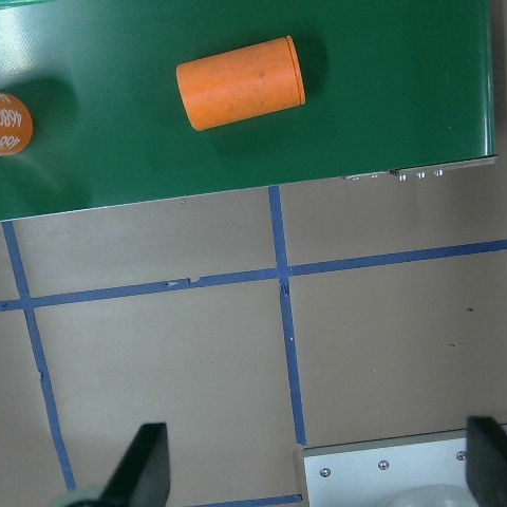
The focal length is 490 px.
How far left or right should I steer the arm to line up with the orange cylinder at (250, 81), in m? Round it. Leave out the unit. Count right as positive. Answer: -0.03
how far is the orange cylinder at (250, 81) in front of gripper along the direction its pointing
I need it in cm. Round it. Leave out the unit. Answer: 19
